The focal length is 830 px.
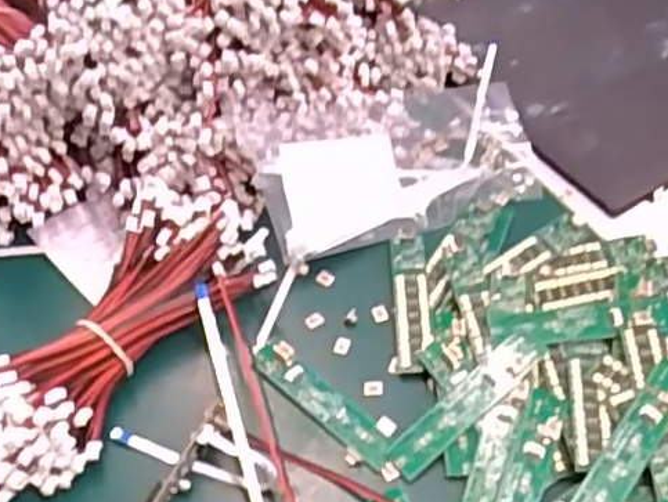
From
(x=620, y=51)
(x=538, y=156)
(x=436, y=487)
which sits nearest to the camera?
(x=436, y=487)

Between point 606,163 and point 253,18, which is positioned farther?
point 606,163

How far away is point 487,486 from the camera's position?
1.152 feet

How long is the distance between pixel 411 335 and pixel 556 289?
75 mm

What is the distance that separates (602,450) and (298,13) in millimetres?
252

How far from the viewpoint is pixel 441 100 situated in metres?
0.493

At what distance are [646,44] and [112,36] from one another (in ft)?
1.114

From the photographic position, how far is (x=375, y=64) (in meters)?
0.476

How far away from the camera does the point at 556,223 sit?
43.3 centimetres

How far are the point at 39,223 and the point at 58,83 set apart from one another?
0.074 metres

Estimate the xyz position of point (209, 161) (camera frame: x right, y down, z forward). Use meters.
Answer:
(-0.065, -0.047, 0.439)

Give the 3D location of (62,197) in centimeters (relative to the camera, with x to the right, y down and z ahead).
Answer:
(-13.8, -2.7, 43.0)

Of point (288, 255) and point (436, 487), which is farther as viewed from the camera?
point (288, 255)

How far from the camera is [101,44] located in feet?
1.309

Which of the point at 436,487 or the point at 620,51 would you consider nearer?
the point at 436,487

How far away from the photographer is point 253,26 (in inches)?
16.04

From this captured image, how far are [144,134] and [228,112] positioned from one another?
4.5 cm

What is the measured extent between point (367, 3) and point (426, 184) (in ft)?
0.352

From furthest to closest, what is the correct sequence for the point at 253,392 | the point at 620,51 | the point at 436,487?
the point at 620,51 → the point at 253,392 → the point at 436,487

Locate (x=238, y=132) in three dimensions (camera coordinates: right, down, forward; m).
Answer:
(-0.049, -0.061, 0.433)

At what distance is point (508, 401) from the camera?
36.6 cm

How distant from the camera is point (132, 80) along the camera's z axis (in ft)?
1.339

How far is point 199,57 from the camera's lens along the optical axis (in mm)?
405
